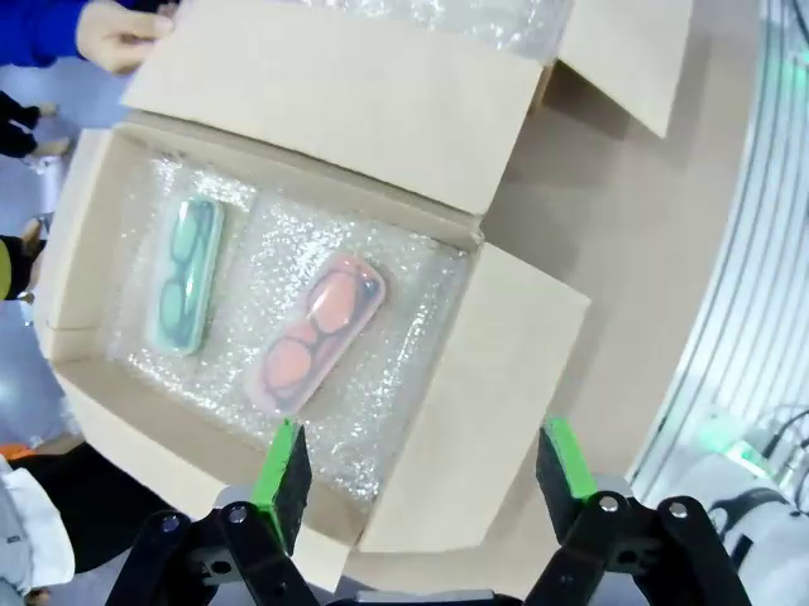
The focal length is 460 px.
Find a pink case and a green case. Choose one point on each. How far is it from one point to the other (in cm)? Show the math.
Pink case: pixel (316, 336), depth ≈ 42.5 cm
Green case: pixel (185, 274), depth ≈ 43.4 cm
Offset in the image plane ≈ 15.5 cm
Depth offset = 43.4 − 42.5 = 0.9 cm
Straight-line distance = √(offset in the image plane² + depth offset²) = √(15.5² + 0.9²) = 15.5 cm
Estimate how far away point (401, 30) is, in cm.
31.0
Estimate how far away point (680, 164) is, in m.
0.37
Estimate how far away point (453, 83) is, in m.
0.30
